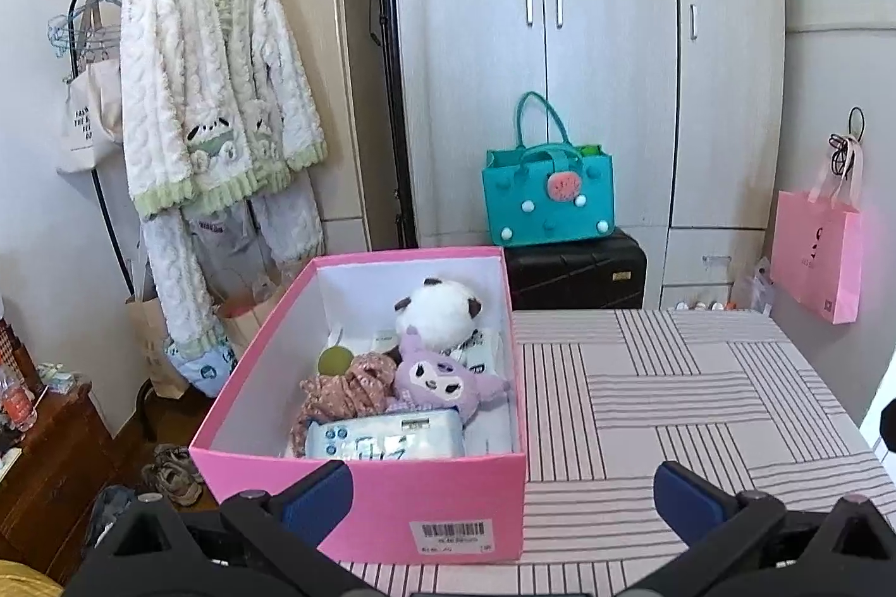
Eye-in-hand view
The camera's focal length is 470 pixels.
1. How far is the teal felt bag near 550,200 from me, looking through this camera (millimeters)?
~1026 millimeters
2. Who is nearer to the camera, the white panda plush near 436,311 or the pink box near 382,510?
The pink box
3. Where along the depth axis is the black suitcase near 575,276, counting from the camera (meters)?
~1.082 meters
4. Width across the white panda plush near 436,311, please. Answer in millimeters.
~77 millimeters
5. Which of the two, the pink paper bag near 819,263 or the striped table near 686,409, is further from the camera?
The pink paper bag
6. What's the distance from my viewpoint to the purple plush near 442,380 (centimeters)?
~39.9 centimeters
